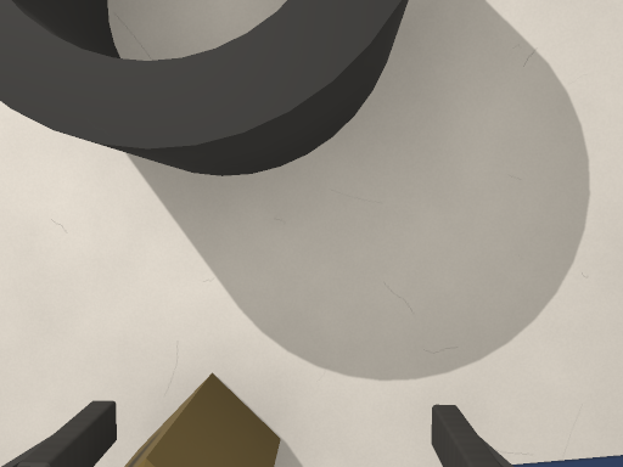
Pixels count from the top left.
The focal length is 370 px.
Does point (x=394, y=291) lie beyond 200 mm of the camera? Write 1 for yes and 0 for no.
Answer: 0
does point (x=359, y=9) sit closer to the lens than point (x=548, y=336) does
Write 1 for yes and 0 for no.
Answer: 1
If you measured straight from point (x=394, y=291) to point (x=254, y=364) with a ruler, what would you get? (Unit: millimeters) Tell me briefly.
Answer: Roughly 51 mm.
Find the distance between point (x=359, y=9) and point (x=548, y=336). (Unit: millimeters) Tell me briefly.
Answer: Best guess: 109 mm.
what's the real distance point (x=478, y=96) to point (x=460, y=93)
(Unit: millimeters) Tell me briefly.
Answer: Around 6 mm.
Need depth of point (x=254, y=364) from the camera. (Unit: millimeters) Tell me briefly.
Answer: Somewhere near 121 mm.
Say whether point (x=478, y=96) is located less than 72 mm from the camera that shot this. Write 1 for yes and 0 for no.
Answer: 0
